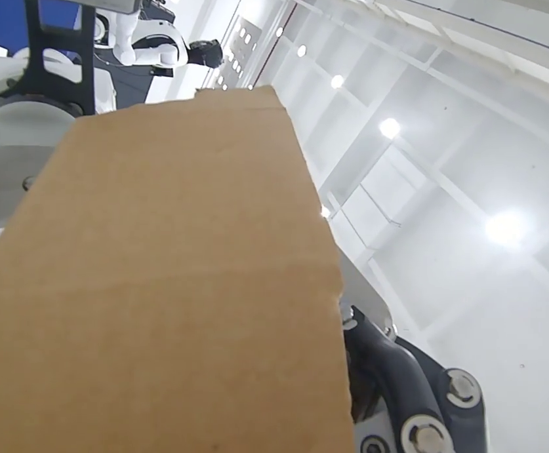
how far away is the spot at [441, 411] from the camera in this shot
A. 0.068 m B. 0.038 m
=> A. 0.068 m
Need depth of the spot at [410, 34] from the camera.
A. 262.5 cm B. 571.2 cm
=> B. 571.2 cm
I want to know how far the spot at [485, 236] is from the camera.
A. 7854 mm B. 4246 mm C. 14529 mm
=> B. 4246 mm
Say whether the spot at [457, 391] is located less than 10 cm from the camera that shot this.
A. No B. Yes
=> B. Yes
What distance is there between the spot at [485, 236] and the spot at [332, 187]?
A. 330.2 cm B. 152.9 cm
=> A. 330.2 cm
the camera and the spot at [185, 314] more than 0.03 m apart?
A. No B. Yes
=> B. Yes
